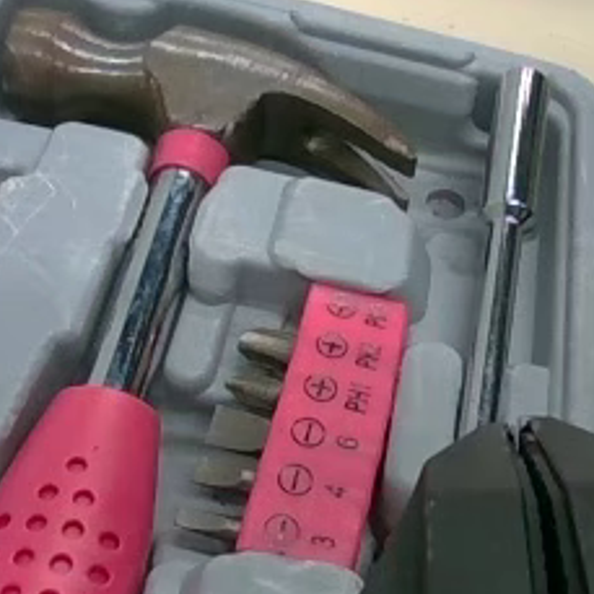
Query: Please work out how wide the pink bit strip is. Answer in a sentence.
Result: To grasp the pink bit strip, the gripper must open about 1.6 centimeters.
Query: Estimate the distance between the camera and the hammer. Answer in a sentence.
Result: The distance from the camera to the hammer is 17.4 centimeters.
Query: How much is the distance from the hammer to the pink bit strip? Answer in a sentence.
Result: A straight line from the hammer to the pink bit strip would be 7.0 centimeters long.
